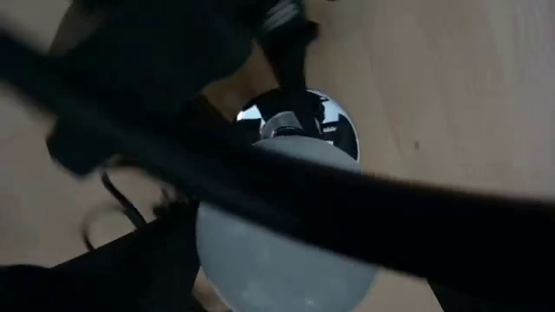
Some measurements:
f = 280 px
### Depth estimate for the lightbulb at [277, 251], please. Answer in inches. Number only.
3.3

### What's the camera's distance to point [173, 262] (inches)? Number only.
3.2

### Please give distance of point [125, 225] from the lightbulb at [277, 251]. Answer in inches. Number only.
7.7

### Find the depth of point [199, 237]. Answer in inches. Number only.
3.6

